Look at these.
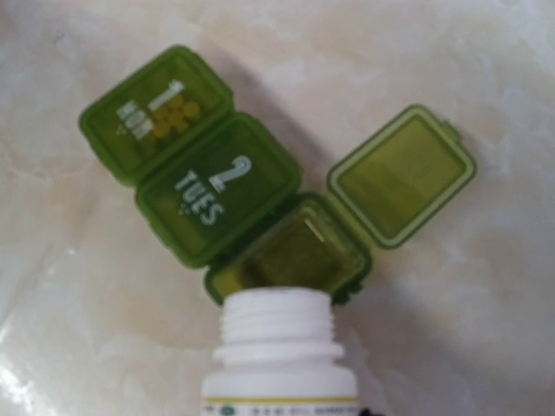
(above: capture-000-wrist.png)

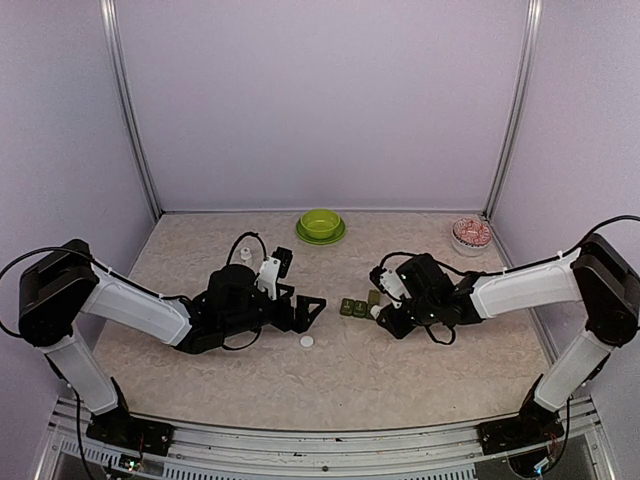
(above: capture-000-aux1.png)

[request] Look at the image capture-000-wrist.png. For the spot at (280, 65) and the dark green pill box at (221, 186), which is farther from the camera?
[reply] The spot at (280, 65)
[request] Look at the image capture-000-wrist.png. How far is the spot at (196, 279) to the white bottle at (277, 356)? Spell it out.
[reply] Six centimetres
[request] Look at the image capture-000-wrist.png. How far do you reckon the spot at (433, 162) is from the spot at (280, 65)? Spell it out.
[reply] Six centimetres
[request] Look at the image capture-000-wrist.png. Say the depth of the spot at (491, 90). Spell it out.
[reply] Fifteen centimetres
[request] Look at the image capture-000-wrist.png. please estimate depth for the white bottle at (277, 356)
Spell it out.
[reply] Eight centimetres
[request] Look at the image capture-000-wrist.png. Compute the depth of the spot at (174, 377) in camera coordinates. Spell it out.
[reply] Thirteen centimetres
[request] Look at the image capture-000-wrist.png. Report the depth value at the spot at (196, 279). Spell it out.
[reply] Fourteen centimetres
